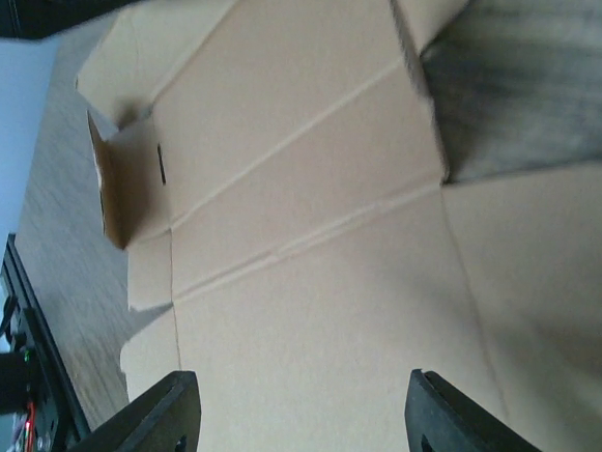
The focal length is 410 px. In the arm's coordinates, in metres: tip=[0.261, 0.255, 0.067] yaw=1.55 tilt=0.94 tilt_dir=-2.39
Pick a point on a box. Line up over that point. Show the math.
Box: pixel (279, 206)
Where the gripper would land: (418, 374)
Error right in the picture: about -0.065 m
Error up in the picture: about 0.071 m
Picture right, in the arm's axes = (cos(yaw), sin(yaw)) = (cos(1.55), sin(1.55)) = (0.021, 1.000)
Picture up, in the arm's axes = (-sin(yaw), cos(yaw)) = (-1.000, 0.021)
Move = error right * picture right + error up * picture up = -0.065 * (0.021, 1.000) + 0.071 * (-1.000, 0.021) = (-0.072, -0.064) m
Target = tip + move = (0.261, 0.255) + (-0.072, -0.064) = (0.189, 0.191) m
Length of the move = sqrt((-0.072)^2 + (-0.064)^2) = 0.096 m
Already lined up (within 0.02 m)? 0.096 >= 0.02, so no
